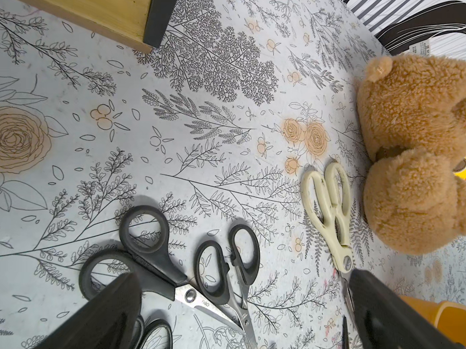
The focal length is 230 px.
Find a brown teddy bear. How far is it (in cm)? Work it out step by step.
Position in the image: (426, 102)
Edges: (414, 254), (430, 57)
Size in pixels = √((430 - 414)² + (254 - 57)²) = 198 px
True size ≈ 21.9 cm
Depth = focal length · true size / size in pixels = 230 · 21.9 / 198 = 25.4 cm
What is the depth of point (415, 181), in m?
0.236
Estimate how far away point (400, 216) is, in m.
0.258
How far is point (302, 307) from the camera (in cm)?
24.4
